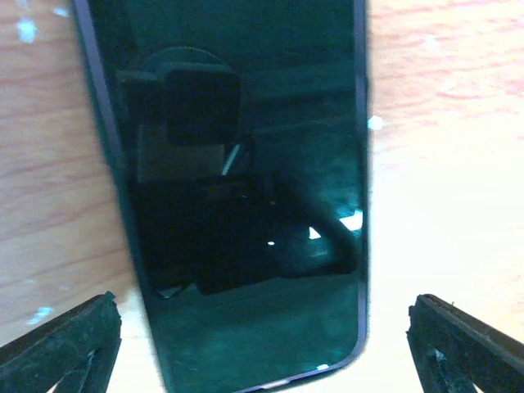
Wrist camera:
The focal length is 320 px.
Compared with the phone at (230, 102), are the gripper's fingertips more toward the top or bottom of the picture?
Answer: bottom
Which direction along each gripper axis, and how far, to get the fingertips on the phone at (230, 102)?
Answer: left: 0.4 in, up: 2.2 in, forward: 1.1 in
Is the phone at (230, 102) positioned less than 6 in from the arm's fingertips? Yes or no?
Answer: yes
